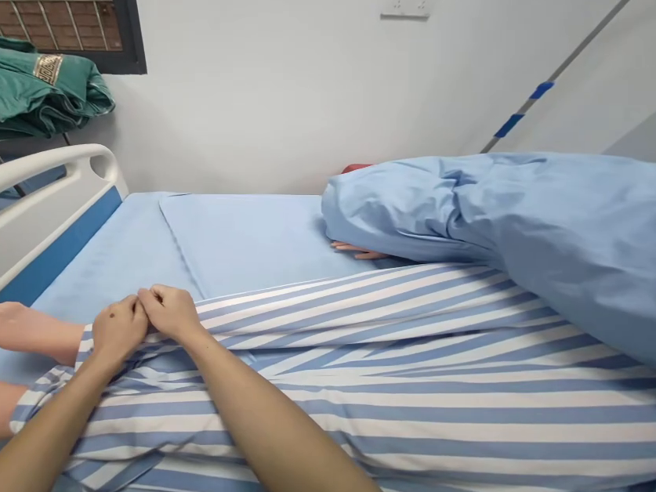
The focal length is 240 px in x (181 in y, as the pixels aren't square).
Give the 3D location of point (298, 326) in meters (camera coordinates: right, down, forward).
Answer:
(-0.049, 0.168, 0.411)

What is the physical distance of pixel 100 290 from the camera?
36.6cm

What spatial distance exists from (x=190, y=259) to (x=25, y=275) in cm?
32.2

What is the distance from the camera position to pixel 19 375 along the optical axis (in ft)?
0.716

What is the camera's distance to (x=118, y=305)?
261 millimetres

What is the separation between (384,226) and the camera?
607 millimetres

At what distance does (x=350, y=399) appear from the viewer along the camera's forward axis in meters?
0.329

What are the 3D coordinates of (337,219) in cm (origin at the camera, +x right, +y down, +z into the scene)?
(1.7, -9.2, 67.9)

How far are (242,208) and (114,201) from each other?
0.435 meters

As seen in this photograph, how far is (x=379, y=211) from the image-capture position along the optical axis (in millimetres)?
589

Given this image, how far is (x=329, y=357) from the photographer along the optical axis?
0.438m

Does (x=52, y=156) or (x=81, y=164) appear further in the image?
(x=81, y=164)

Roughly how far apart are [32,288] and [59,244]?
0.132 m

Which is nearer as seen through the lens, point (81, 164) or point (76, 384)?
point (76, 384)

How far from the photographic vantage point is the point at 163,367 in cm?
32.0

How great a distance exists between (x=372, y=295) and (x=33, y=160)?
29.08 inches

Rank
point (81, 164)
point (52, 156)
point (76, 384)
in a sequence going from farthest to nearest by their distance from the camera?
point (81, 164), point (52, 156), point (76, 384)

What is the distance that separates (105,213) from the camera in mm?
540

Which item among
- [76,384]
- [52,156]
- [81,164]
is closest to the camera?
[76,384]

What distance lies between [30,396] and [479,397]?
0.509 metres

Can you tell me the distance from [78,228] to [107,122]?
927 mm

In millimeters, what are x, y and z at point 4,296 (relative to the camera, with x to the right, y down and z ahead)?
(-495, 116, 226)
